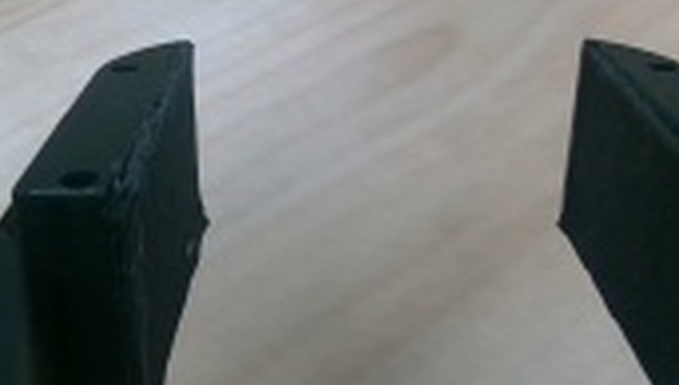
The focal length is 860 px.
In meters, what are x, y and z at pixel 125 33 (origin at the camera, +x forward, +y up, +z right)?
(0.171, 0.032, -0.043)

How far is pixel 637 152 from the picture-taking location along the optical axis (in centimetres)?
9.5

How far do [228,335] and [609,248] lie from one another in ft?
0.24

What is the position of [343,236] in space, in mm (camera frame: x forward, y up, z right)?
(159, -8, 1)

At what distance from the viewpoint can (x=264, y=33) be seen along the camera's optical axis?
0.17m

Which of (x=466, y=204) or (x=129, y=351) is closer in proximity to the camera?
(x=129, y=351)

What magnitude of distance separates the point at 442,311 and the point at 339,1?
68mm

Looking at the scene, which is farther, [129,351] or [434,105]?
[434,105]

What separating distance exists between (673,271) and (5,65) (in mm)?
130

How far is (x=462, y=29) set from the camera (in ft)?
0.58

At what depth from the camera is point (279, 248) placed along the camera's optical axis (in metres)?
0.16

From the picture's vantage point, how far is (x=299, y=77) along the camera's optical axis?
0.17 meters

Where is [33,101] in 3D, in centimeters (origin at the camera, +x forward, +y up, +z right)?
(16.4, 1.8, -5.8)

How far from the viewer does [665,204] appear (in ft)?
0.29

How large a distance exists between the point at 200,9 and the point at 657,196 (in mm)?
110

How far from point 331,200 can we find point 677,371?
8.4 cm

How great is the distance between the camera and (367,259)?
6.21 inches

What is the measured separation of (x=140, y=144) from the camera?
0.09 meters

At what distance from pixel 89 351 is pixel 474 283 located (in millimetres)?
89

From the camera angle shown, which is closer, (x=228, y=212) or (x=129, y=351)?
(x=129, y=351)

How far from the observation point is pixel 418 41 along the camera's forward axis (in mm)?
176
